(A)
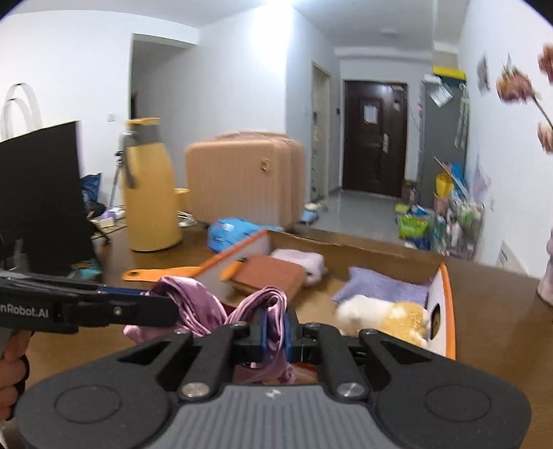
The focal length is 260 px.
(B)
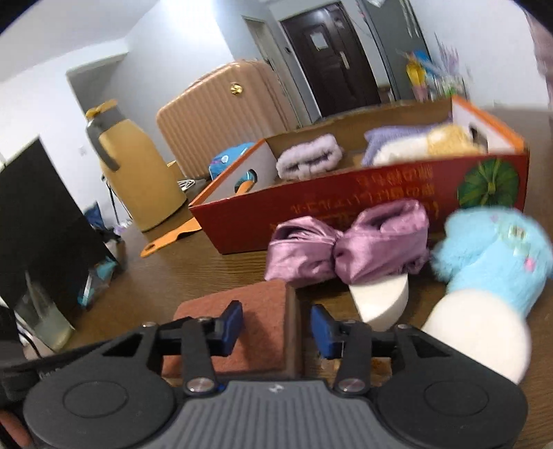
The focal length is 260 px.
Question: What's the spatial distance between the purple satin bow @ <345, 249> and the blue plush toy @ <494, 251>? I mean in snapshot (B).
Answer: About 0.3 ft.

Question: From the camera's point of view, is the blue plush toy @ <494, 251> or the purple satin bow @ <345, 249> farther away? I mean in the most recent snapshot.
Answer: That would be the purple satin bow.

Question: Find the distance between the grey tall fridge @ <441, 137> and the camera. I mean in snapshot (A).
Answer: Maybe 7.7 ft.

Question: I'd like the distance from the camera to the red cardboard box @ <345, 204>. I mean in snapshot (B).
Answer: Looks like 0.6 ft.

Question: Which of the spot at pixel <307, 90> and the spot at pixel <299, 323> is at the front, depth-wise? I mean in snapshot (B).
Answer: Closer: the spot at pixel <299, 323>

